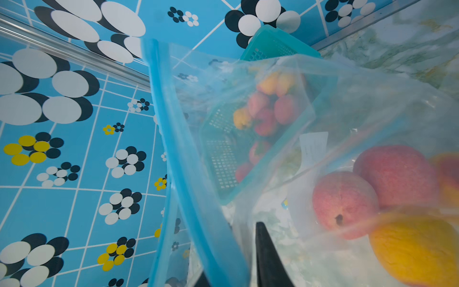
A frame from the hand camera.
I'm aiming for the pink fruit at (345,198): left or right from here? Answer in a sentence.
To grasp the pink fruit at (345,198), the jaws have to slide right.
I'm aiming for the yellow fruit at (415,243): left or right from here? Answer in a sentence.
To grasp the yellow fruit at (415,243), the jaws have to slide right.
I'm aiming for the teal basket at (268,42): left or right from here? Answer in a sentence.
To grasp the teal basket at (268,42), the jaws have to slide right.
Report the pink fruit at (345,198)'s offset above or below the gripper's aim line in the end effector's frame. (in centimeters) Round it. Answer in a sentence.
The gripper's vertical error to the pink fruit at (345,198), expressed in its own frame, is 7 cm down.
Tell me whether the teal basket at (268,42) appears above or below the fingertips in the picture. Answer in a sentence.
In the picture, the teal basket at (268,42) is above the fingertips.
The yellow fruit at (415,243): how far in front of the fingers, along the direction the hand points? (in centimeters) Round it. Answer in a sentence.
In the pointing direction, the distance still to close between the jaws and the yellow fruit at (415,243) is 4 cm.
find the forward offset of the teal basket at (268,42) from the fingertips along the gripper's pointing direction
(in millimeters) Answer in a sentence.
The remaining forward travel before the fingers are even with the teal basket at (268,42) is 397 mm.
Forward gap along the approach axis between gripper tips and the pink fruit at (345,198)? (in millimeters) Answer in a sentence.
The axial distance from the jaws to the pink fruit at (345,198) is 92 mm.
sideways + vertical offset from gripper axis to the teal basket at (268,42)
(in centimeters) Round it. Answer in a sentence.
Aligning the claw with the teal basket at (268,42) in the end effector's frame takes 7 cm to the right and 11 cm up.
